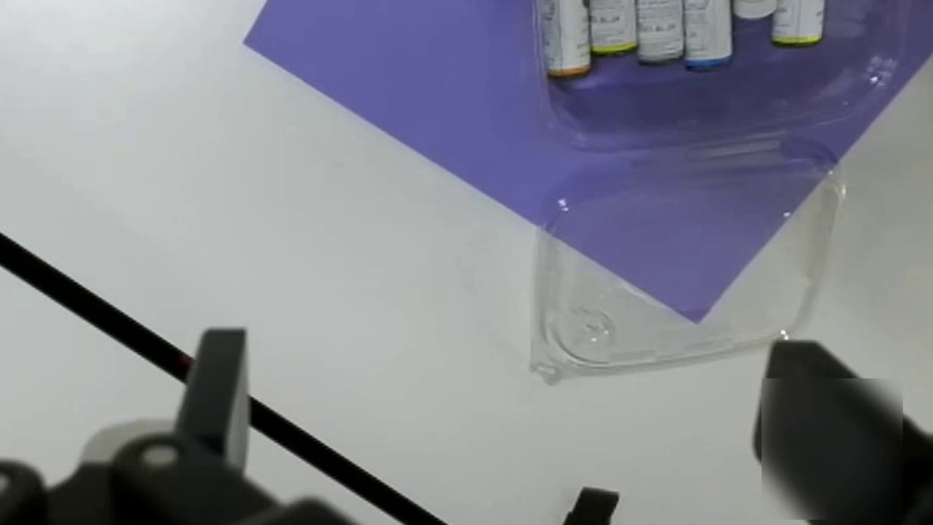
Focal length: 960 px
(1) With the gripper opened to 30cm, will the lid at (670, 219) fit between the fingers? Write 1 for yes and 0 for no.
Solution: 1
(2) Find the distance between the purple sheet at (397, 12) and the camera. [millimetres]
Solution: 514
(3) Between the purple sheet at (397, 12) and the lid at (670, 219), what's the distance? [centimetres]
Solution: 20.3
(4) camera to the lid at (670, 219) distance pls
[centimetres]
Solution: 56.5
